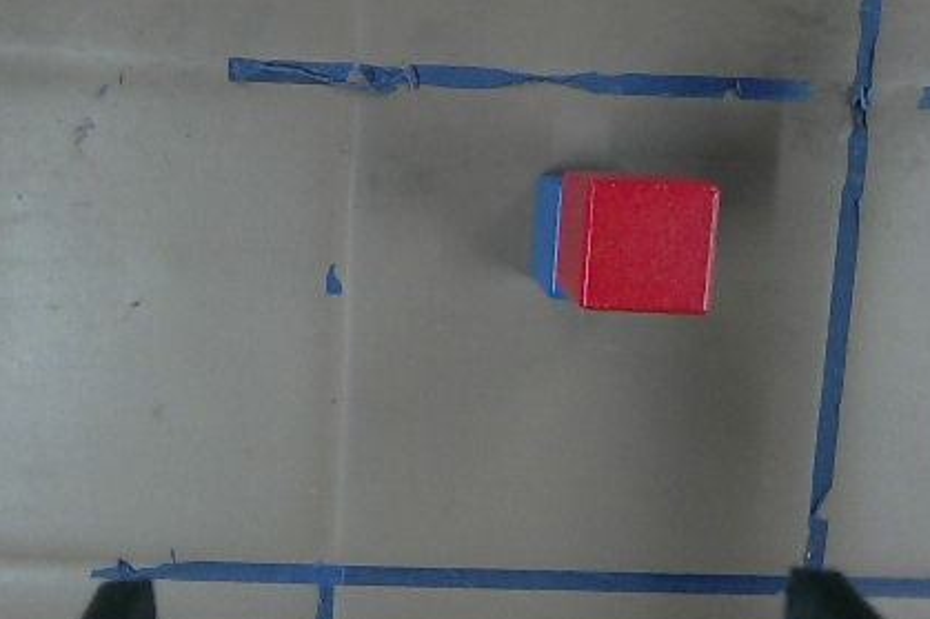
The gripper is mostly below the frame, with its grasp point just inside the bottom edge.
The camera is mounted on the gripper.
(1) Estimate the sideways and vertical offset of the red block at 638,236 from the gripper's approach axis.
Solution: 8.1 cm right, 2.9 cm up
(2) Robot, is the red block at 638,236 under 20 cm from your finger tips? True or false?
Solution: False
